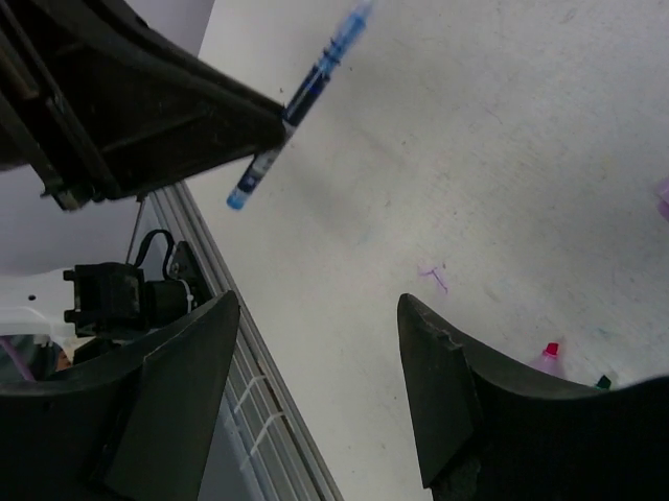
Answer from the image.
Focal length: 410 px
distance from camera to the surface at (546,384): 0.069 m
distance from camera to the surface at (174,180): 0.193 m
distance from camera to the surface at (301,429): 0.372 m
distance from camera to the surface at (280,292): 0.405 m
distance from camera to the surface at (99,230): 0.756 m
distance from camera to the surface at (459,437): 0.080 m
